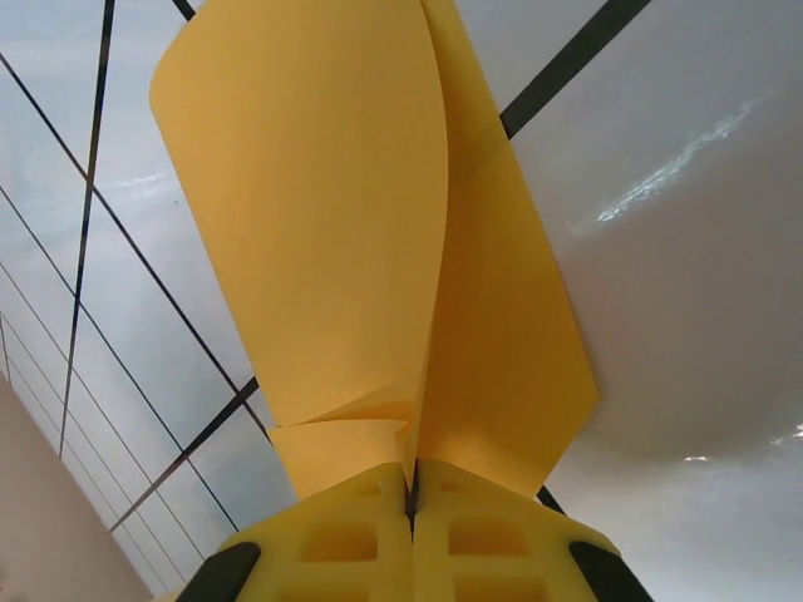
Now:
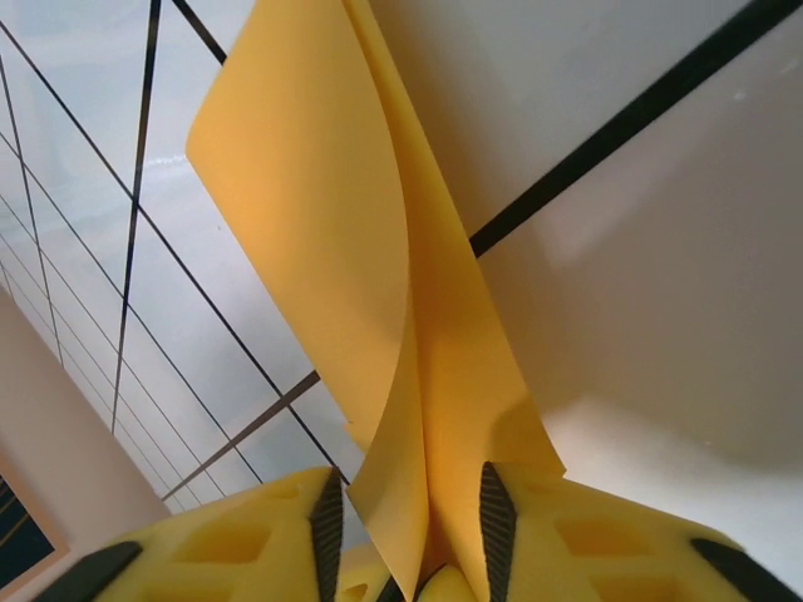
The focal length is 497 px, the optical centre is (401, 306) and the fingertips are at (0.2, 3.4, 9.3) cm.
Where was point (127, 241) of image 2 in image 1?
[81, 228]
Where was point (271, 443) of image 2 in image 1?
[226, 450]
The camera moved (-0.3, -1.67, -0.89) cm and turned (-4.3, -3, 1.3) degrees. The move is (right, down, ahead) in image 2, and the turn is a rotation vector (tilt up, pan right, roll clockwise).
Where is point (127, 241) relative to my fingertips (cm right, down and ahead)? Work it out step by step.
In image 1: (81, 228)
Lens distortion: small
Corrected for the turn = (81, 228) rotated by (4.3, 3, -1.3) degrees = (110, 199)
Parallax in y = 199 - 241 = -42 px
Pixels from centre = 199 - 306 = -107 px
Depth = (focal length * move down - pixels from centre * move ahead) / parallax = (497 * (-1.67) - (-107) * (-0.89)) / (-42) = (-829.99 - 95.23) / (-42) = -925.22 / (-42) = 22.0 cm
Right of the camera = (x - centre x) * depth / focal length = (127 - 401) * 22.0 / 497 = -12.1 cm
Down from the camera = (y - centre y) * depth / focal length = (241 - 306) * 22.0 / 497 = -2.9 cm
Offset = (right, down, depth) - fingertips = (-12.1, -2.9, 22.0) - (0.2, 3.4, 9.3) = (-12.3, -6.3, 12.7) cm
Would the fingertips close on that exact spot? no
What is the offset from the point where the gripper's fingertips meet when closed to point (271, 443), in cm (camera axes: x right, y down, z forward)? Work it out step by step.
In image 1: (226, 450)
Lens distortion: small
Corrected for the turn = (226, 450) rotated by (4.3, 3, -1.3) degrees = (260, 412)
Parallax in y = 412 - 443 = -31 px
Pixels from centre = 412 - 306 = 106 px
Depth = (focal length * move down - pixels from centre * move ahead) / parallax = (497 * (-1.67) - 106 * (-0.89)) / (-31) = (-829.99 - (-94.34)) / (-31) = -735.65 / (-31) = 23.7 cm
Right of the camera = (x - centre x) * depth / focal length = (271 - 401) * 23.7 / 497 = -6.2 cm
Down from the camera = (y - centre y) * depth / focal length = (443 - 306) * 23.7 / 497 = 6.5 cm
Offset = (right, down, depth) - fingertips = (-6.2, 6.5, 23.7) - (0.2, 3.4, 9.3) = (-6.4, 3.1, 14.4) cm
Would the fingertips close on that exact spot? no
